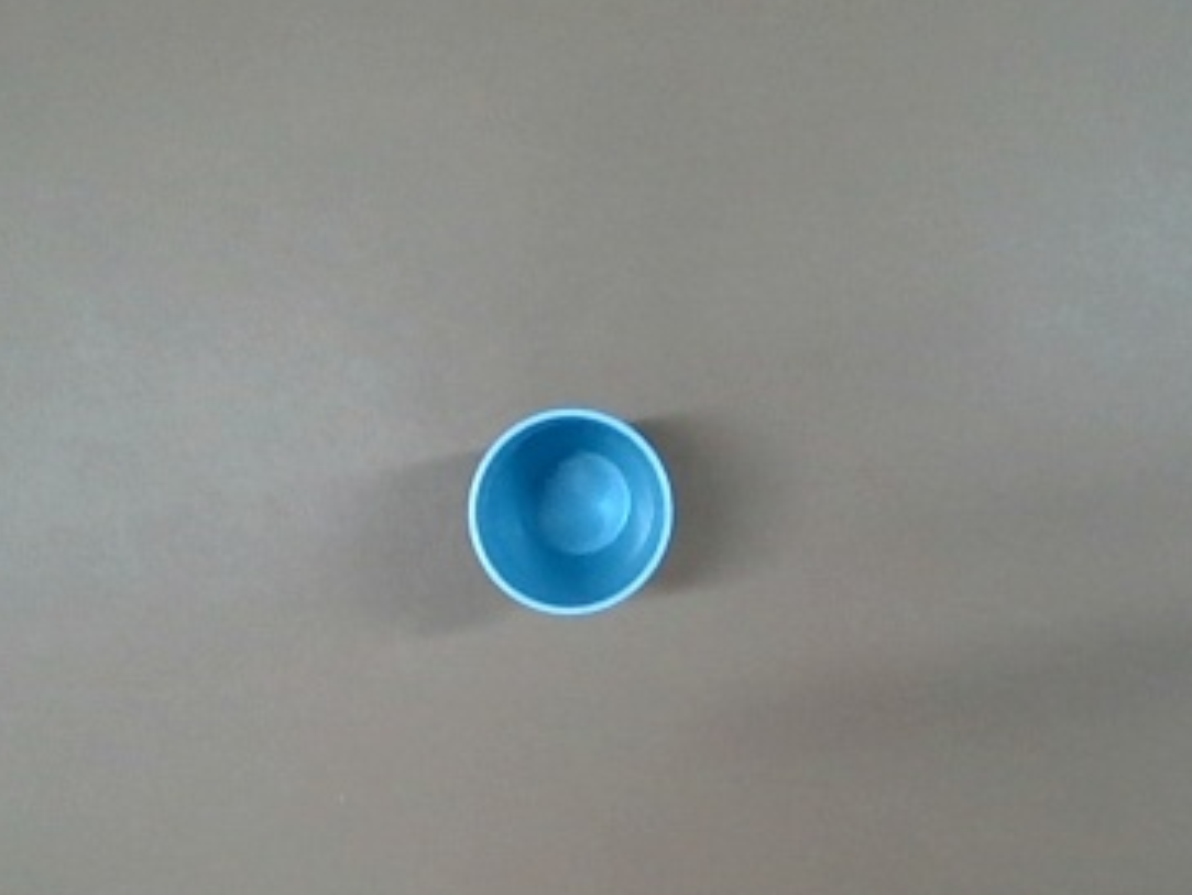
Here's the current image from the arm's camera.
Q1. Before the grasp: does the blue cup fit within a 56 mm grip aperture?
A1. no

